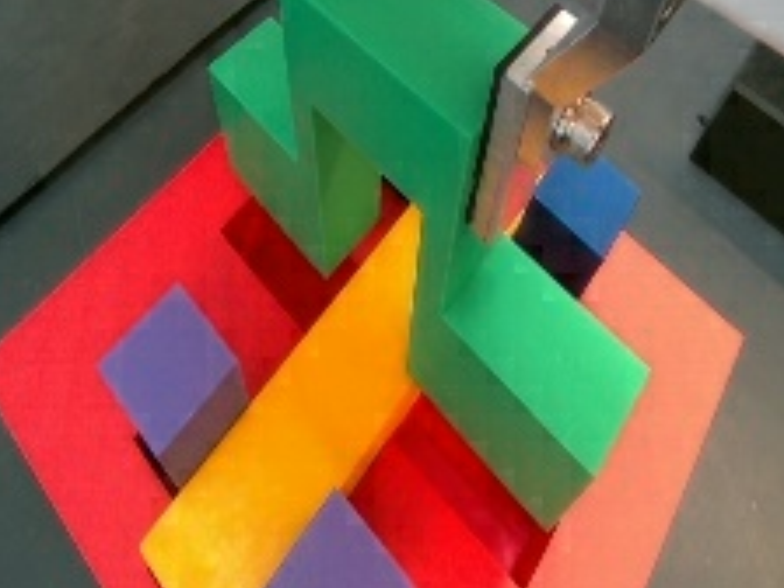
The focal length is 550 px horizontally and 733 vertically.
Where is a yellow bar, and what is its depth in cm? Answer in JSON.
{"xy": [341, 393], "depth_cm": 19.0}
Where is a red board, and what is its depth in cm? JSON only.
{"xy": [43, 379], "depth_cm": 21.4}
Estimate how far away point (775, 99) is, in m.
0.358
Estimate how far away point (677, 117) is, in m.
0.365
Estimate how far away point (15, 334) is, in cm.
22.1
